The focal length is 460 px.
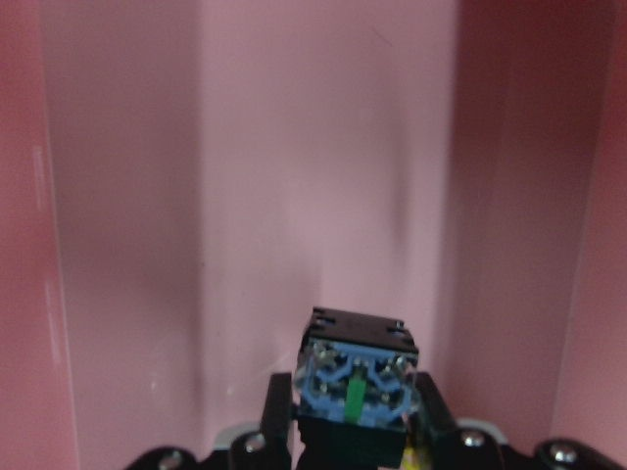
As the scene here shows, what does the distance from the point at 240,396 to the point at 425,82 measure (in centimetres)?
15.0

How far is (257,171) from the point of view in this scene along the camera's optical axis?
0.18 metres

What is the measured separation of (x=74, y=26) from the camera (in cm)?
16.6

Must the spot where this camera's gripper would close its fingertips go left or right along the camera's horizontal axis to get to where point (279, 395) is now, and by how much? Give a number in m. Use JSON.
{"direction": "left", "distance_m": 0.023}

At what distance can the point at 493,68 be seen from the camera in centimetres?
17.4

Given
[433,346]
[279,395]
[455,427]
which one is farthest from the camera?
[433,346]

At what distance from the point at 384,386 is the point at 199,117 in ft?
0.39

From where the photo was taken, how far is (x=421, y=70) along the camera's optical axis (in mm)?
173

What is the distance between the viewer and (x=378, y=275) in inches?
7.43

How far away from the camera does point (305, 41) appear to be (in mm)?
170

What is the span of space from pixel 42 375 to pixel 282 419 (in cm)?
11.3

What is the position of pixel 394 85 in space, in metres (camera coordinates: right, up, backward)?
(0.030, 0.058, -0.174)

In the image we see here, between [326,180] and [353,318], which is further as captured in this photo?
[326,180]

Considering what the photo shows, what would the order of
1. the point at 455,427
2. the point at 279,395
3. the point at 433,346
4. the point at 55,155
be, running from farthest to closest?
the point at 433,346 > the point at 55,155 > the point at 279,395 > the point at 455,427

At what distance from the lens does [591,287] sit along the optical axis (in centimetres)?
18.8

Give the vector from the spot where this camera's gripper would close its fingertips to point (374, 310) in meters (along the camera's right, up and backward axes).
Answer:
(0.013, 0.026, -0.031)

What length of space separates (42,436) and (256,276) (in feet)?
0.35

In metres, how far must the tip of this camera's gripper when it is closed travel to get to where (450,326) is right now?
0.06

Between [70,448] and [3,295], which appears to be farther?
[70,448]

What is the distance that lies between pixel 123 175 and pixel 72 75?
0.133 feet

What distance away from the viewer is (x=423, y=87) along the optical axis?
6.88 inches

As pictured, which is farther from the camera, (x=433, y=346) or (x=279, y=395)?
(x=433, y=346)

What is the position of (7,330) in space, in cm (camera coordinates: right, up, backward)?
(-10.8, -3.3, -15.8)

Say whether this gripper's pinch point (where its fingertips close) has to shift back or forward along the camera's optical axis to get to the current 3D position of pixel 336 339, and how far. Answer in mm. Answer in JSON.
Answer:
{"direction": "back", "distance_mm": 29}

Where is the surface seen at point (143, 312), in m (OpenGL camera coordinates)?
(-0.071, -0.032, -0.188)

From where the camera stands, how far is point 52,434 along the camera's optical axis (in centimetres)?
18.8

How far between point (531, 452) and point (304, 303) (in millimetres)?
128
